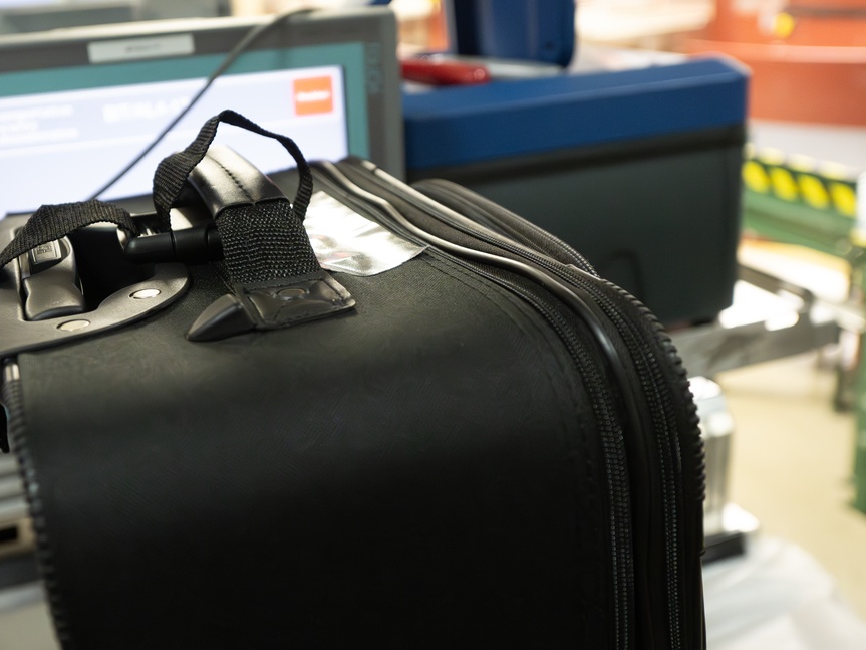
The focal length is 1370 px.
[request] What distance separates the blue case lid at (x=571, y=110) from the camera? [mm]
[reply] 1427 millimeters from the camera.
